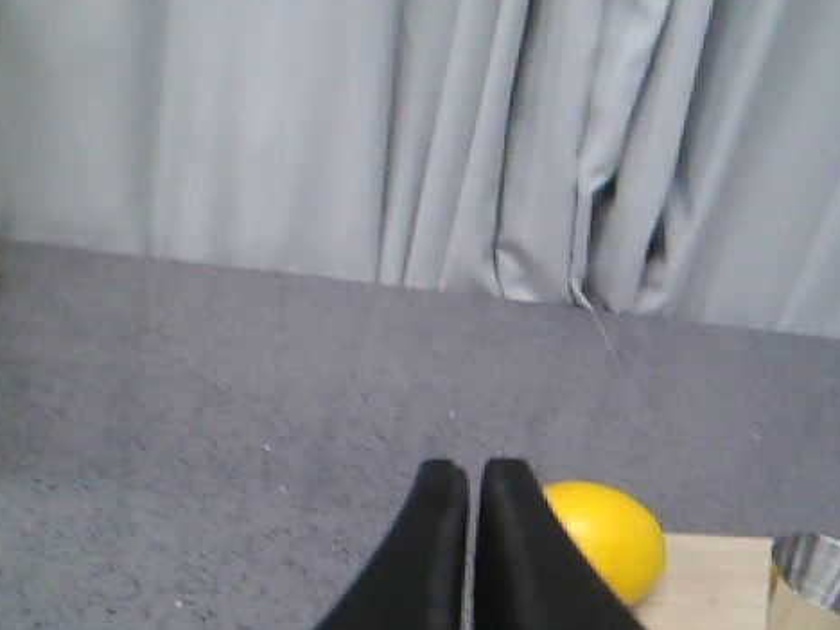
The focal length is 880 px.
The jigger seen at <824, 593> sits 13.0 inches from the gripper's fingertips.
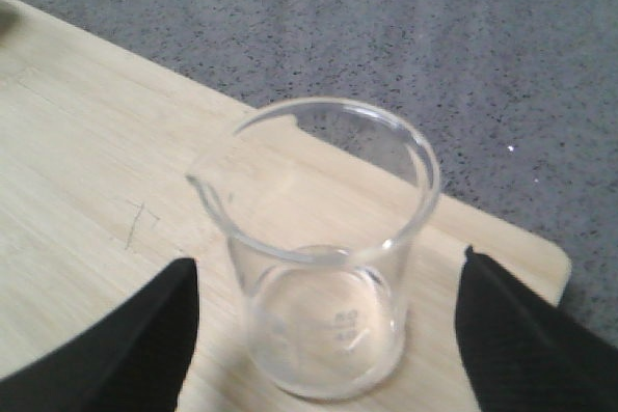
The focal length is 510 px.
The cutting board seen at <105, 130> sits 5.4 inches from the gripper's fingertips.
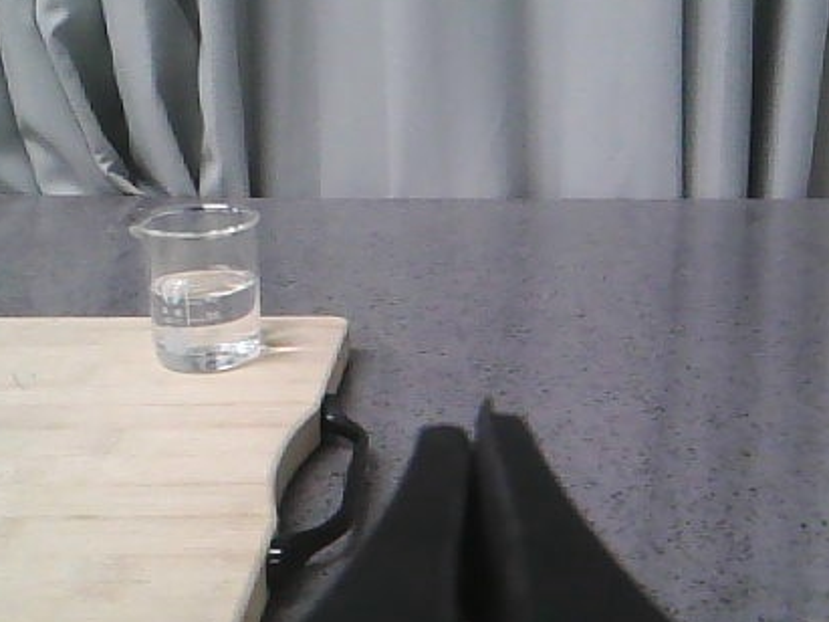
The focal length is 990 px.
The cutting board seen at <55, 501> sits 9.5 inches from the gripper's fingertips.
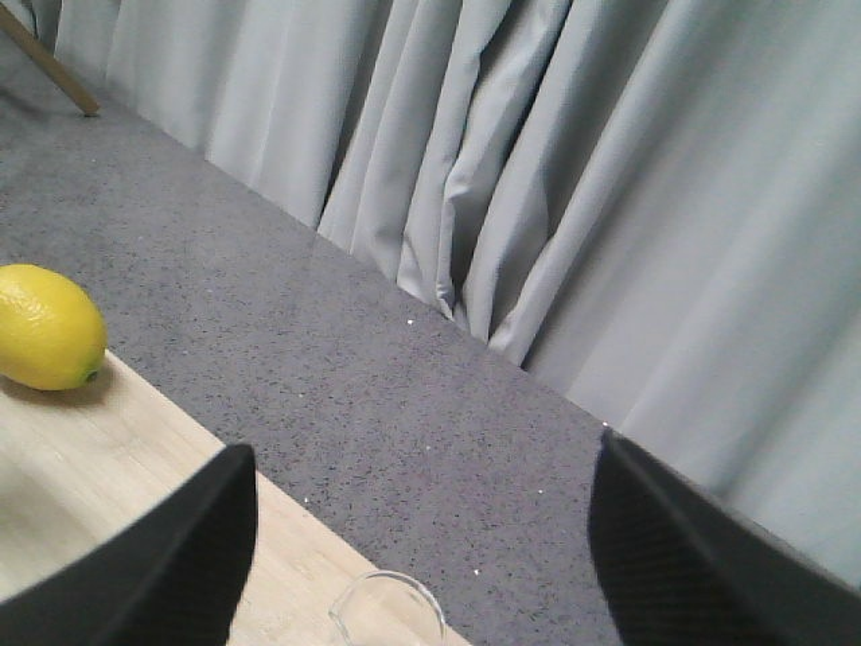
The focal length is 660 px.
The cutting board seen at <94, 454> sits 13.0 inches from the gripper's fingertips.
